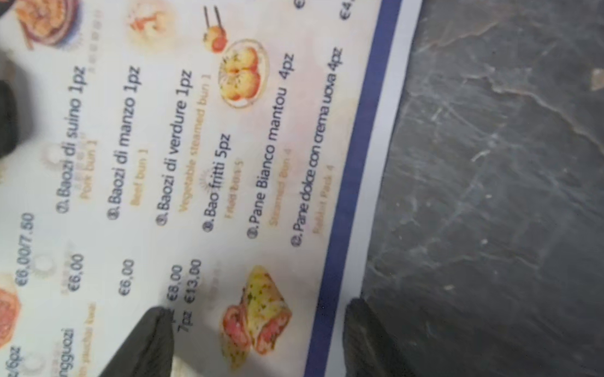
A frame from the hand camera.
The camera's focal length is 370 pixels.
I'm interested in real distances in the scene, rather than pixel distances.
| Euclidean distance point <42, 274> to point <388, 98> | 4.0 in |
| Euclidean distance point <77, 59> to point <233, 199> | 2.0 in |
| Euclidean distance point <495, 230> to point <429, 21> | 2.0 in |
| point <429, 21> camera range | 3.9 in |
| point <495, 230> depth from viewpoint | 3.9 in |
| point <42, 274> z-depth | 3.6 in |
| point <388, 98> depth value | 3.9 in |
